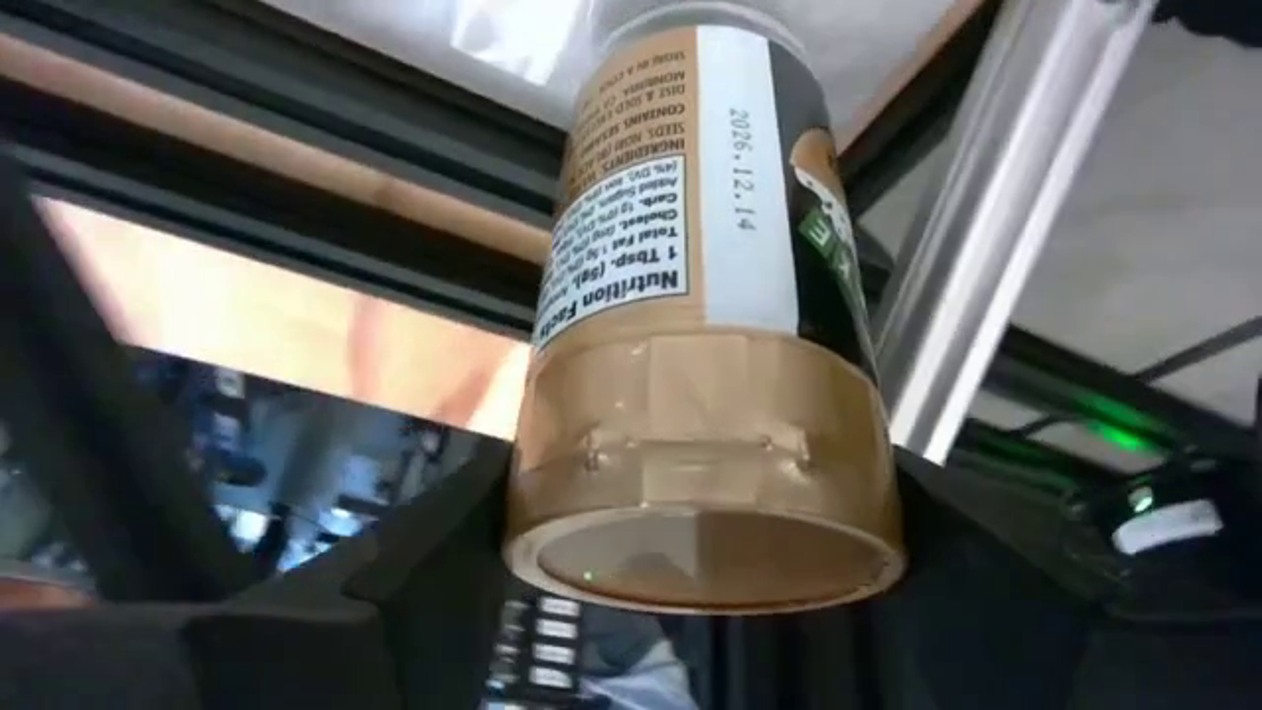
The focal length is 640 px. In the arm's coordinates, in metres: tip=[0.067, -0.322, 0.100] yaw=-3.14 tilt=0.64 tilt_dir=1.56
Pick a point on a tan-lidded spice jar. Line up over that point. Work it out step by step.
Tan-lidded spice jar: pixel (689, 296)
Spot straight below the gripper: (695, 473)
Gap right in the picture ≈ -0.004 m
Gap up in the picture ≈ 0.036 m
Picture right, in the arm's axes = (cos(yaw), sin(yaw)) = (cos(-3.14), sin(-3.14)) = (-1.000, -0.002)
Picture up, in the arm's axes = (-sin(yaw), cos(yaw)) = (0.002, -1.000)
Move = gap right × picture right + gap up × picture up = -0.004 × (-1.000, -0.002) + 0.036 × (0.002, -1.000) = (0.004, -0.036) m
Target = tip + move = (0.067, -0.322) + (0.004, -0.036) = (0.071, -0.358) m
Length of the move = √(0.004² + (-0.036)²) = 0.036 m
Lined up before moving (within 0.02 m)? 0.036 ≥ 0.02, so no
